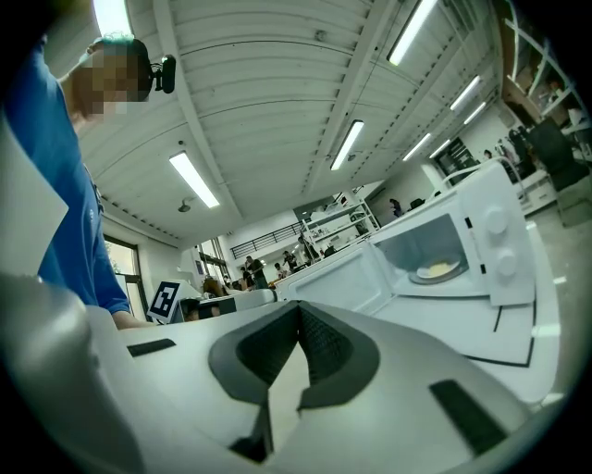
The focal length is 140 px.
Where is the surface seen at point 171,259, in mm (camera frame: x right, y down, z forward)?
(-2893, 600, 2538)

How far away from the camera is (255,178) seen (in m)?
2.515

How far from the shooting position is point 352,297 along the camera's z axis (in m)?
0.411

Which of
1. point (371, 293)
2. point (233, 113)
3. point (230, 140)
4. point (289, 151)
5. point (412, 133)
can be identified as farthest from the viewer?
point (412, 133)

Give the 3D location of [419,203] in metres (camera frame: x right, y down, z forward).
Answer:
(2.832, -0.706, 2.578)

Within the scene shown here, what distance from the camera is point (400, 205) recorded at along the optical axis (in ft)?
13.023

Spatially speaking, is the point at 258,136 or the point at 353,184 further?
the point at 353,184

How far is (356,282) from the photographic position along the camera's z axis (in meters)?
0.425

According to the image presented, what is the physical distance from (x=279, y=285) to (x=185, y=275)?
302.2cm

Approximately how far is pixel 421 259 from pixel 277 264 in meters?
4.130

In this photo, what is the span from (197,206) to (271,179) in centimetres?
159.7

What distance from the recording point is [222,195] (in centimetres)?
229.8

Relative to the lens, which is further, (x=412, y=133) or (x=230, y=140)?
(x=412, y=133)

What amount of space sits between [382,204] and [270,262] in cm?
432.0

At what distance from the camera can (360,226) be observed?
3621mm

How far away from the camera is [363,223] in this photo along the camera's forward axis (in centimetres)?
355.7

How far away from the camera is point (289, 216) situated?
463.8cm

